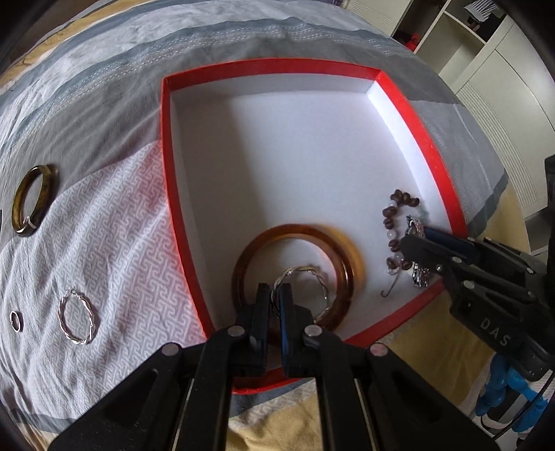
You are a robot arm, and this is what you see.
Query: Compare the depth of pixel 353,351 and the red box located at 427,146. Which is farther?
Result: the red box located at 427,146
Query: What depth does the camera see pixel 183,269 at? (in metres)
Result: 0.087 metres
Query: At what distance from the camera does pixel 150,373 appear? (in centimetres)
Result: 5.0 centimetres
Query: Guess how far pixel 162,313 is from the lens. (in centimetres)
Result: 10.9 centimetres
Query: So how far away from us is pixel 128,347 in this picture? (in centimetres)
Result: 9.7 centimetres
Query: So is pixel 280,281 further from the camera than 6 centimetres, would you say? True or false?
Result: true
